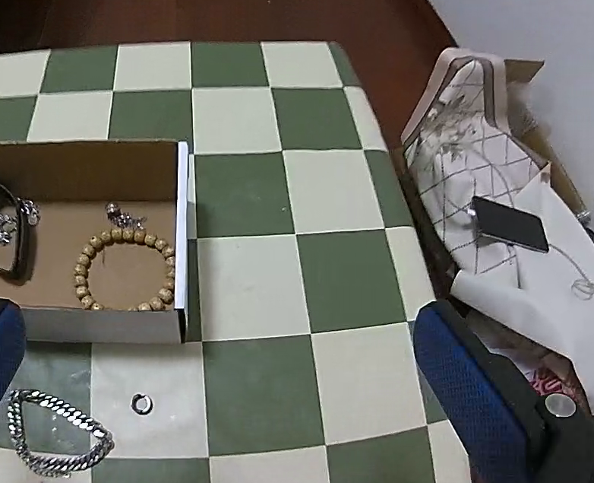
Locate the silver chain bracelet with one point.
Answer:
[59,433]

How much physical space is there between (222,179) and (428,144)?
477 millimetres

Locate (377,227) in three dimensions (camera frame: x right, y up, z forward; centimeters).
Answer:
(6.5, 1.1, 37.5)

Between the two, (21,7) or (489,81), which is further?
(21,7)

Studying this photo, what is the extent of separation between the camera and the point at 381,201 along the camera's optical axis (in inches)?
15.32

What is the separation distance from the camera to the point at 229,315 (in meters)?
0.320

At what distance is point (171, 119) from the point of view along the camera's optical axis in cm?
39.1

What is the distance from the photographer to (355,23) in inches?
48.30

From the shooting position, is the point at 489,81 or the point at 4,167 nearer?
the point at 4,167

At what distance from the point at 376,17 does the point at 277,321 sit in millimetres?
1202

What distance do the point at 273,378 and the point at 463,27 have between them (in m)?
1.100

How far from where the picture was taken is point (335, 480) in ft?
0.918

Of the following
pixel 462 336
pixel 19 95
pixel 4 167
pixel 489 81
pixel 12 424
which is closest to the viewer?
pixel 462 336

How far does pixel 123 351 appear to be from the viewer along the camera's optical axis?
293 millimetres

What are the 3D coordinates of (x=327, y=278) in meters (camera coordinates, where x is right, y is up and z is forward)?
(0.023, -0.027, 0.347)

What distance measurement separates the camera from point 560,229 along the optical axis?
28.48 inches

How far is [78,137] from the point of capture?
1.193ft

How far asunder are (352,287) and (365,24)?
3.625 ft
